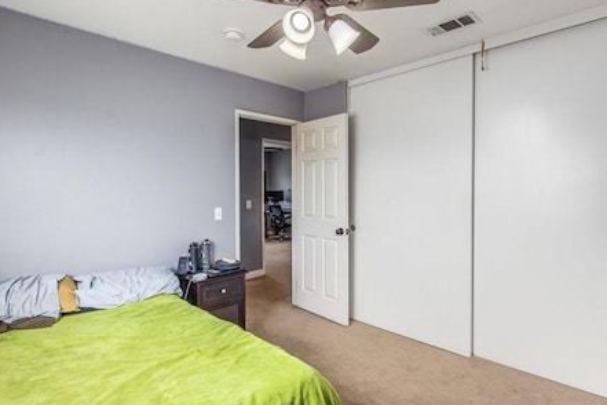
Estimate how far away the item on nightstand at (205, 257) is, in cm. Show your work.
Edge pixels: (205, 238), (205, 272)
Real size: about 27.5 cm
Size in pixels = 272 - 238 = 34 px
Focal length: about 340 px
Distance from the camera = focal length * real size / size in pixels = 340 * 27.5 / 34 = 275.0 cm
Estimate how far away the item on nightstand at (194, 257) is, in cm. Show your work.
Edge pixels: (193, 242), (196, 272)
Real size: about 24.9 cm
Size in pixels = sqrt((196 - 193)^2 + (272 - 242)^2) = 30 px
Distance from the camera = focal length * real size / size in pixels = 340 * 24.9 / 30 = 282.2 cm
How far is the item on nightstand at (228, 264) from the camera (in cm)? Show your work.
Edge pixels: (213, 264), (240, 264)
Real size: about 22.6 cm
Size in pixels = 240 - 213 = 27 px
Distance from the camera = focal length * real size / size in pixels = 340 * 22.6 / 27 = 284.6 cm
